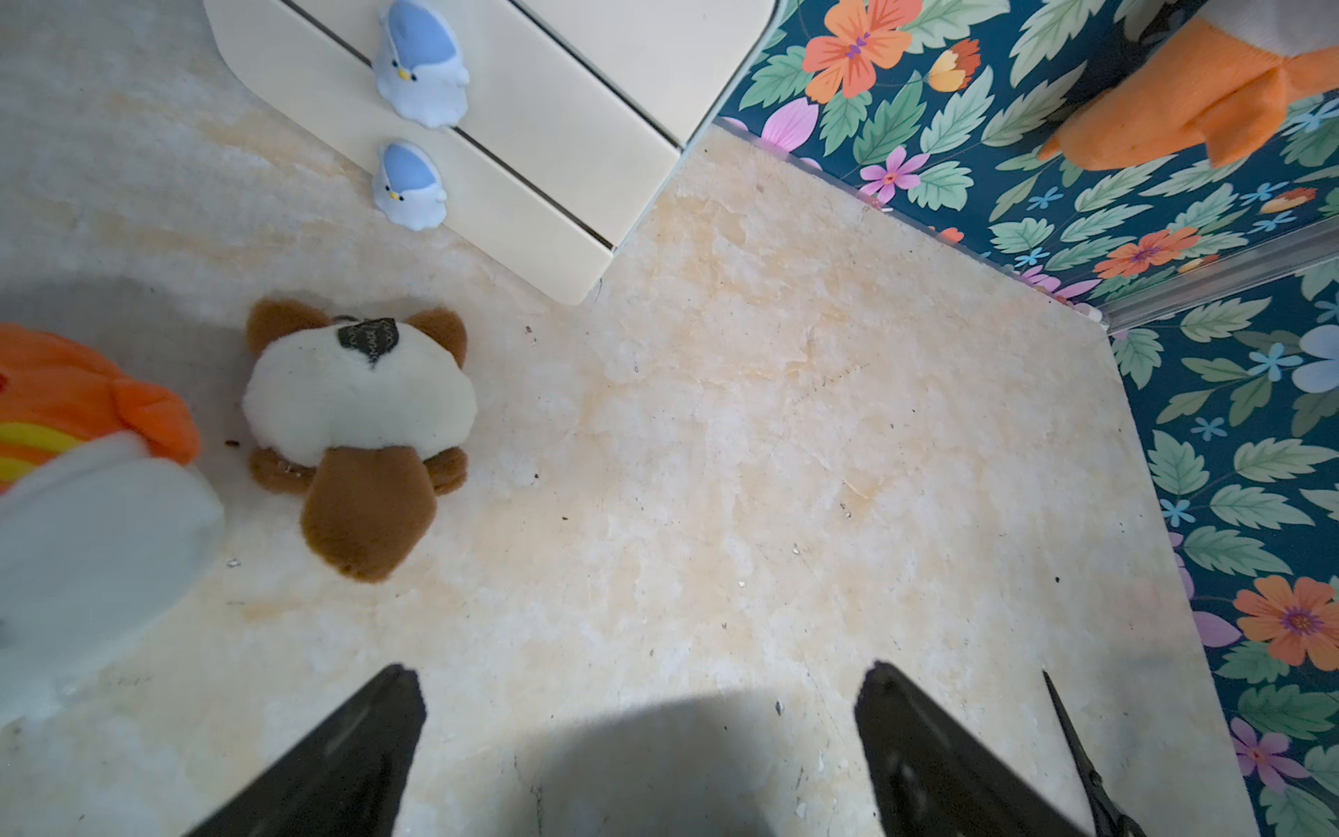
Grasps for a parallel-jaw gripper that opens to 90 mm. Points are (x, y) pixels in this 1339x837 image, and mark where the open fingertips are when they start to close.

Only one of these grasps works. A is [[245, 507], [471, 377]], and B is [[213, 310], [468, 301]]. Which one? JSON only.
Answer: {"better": "A", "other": "misses"}

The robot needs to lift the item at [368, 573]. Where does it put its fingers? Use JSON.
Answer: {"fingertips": [[225, 456], [490, 422]]}

